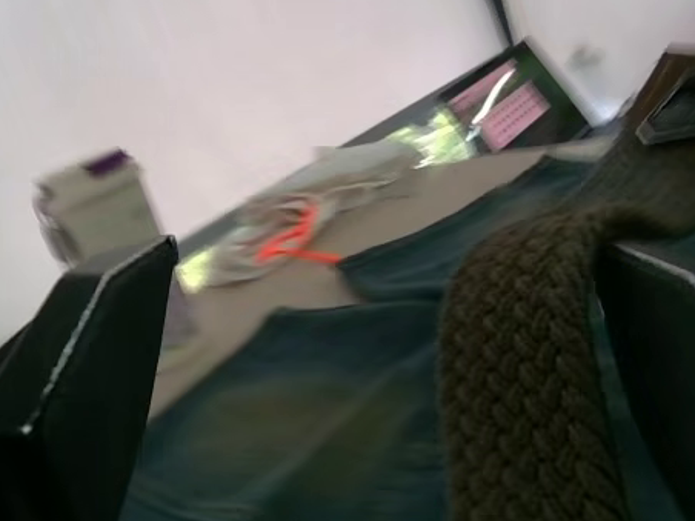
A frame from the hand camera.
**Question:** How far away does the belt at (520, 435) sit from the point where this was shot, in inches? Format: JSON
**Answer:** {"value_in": 3.1}

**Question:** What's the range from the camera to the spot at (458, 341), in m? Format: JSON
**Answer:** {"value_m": 0.088}

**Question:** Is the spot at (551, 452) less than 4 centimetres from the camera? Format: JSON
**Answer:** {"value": false}

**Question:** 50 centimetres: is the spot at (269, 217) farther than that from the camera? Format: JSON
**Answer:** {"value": true}

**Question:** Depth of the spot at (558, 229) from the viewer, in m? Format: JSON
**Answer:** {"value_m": 0.094}

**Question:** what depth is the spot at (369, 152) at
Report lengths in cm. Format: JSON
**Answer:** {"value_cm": 79.5}

